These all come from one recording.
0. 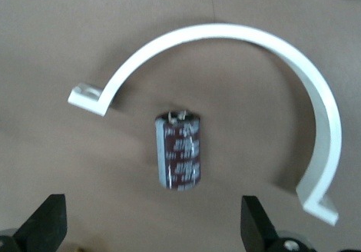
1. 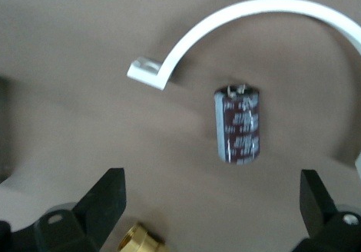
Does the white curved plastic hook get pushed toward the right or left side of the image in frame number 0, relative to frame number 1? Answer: left
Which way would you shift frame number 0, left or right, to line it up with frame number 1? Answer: right
